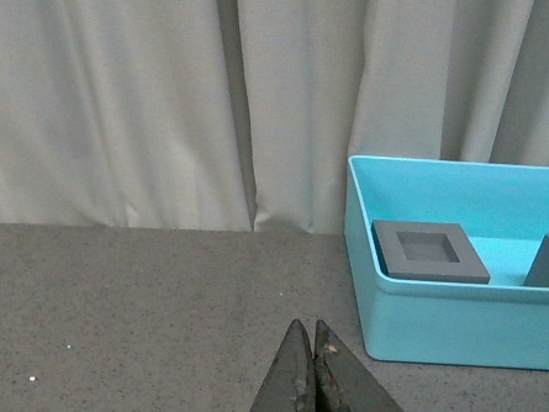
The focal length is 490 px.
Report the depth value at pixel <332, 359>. roughly 83 millimeters
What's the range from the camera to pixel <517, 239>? roughly 648 millimeters
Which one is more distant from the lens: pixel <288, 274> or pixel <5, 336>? pixel <288, 274>
